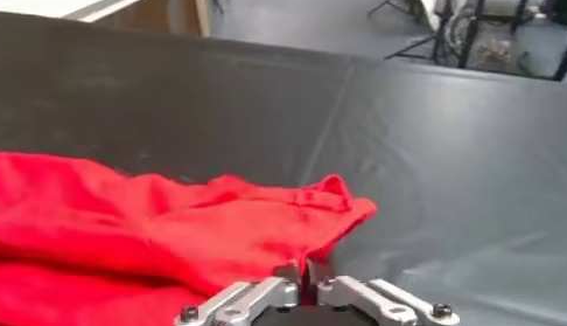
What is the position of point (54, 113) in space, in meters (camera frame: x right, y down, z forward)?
(-0.272, -0.058, 0.456)

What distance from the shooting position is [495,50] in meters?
2.466

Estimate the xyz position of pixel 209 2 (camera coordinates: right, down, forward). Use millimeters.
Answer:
(-642, -1381, 3380)

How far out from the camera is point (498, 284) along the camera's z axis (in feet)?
0.887

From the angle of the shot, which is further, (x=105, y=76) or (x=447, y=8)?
(x=447, y=8)

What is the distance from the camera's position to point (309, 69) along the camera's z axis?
0.540 metres

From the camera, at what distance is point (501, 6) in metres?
3.144

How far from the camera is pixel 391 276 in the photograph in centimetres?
27.7

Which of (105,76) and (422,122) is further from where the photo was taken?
(105,76)

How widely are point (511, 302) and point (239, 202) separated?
205 millimetres

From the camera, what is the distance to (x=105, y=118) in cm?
44.9

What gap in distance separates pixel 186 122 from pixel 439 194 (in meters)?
0.279

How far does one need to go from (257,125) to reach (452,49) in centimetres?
213.0

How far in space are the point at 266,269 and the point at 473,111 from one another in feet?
1.088

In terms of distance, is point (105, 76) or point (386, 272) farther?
point (105, 76)

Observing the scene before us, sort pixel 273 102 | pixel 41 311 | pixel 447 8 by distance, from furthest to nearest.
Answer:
1. pixel 447 8
2. pixel 273 102
3. pixel 41 311

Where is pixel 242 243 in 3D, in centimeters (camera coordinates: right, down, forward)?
(-2.9, 5.6, 26.7)

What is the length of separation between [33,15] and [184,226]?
2.244 feet

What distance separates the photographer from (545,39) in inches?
107.53

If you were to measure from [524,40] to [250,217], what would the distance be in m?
3.115

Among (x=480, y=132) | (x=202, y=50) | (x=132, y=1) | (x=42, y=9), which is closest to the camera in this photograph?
(x=480, y=132)

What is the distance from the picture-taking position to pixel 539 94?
479 mm

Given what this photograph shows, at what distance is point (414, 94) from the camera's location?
483 mm
